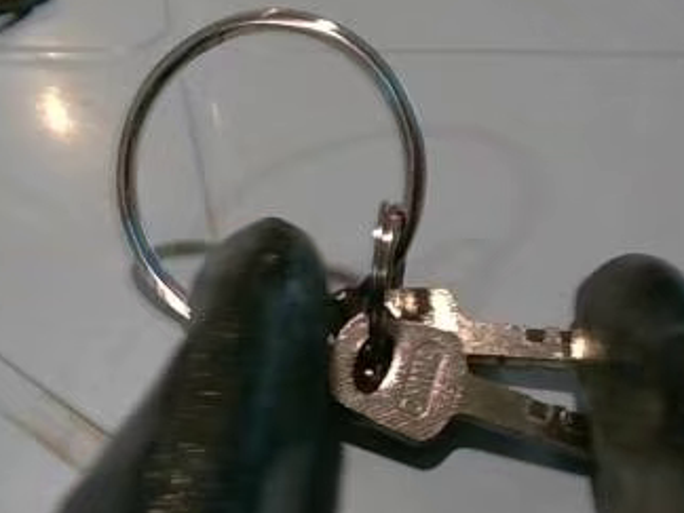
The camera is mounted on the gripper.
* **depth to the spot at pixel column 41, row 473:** 9.4 cm
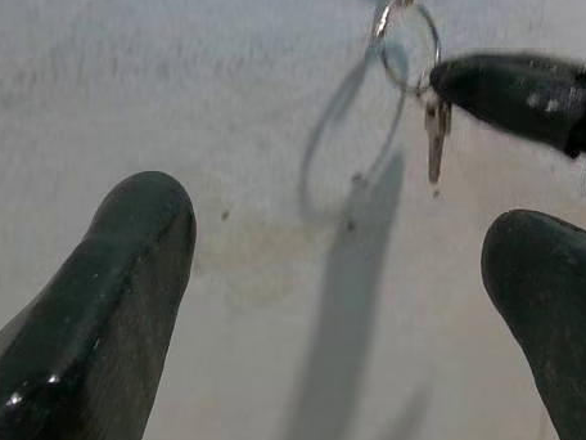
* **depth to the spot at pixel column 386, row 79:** 23.7 cm
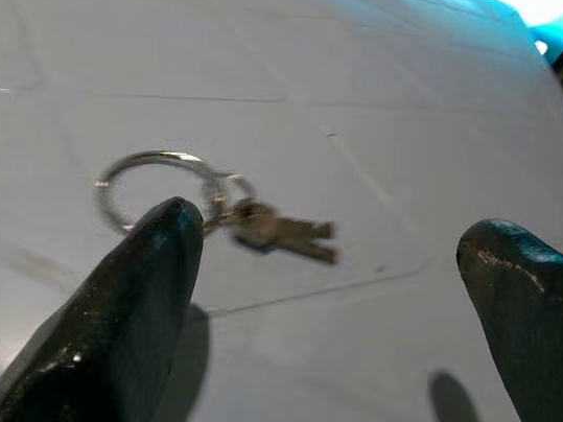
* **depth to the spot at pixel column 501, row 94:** 33.4 cm
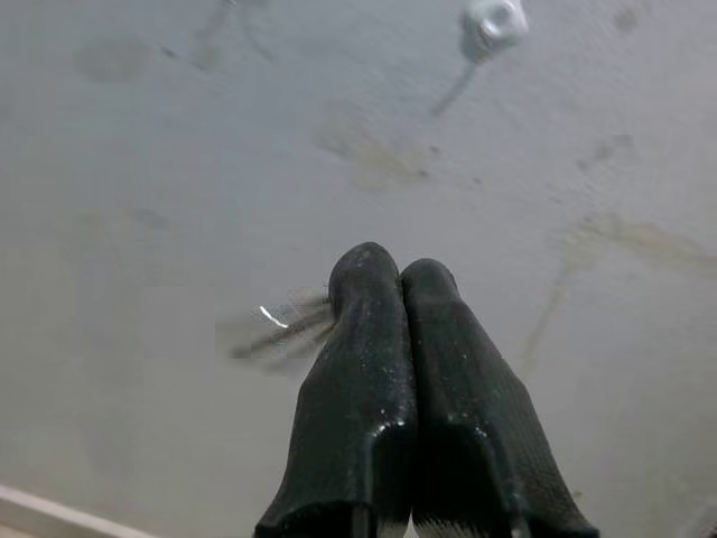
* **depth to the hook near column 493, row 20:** 42.0 cm
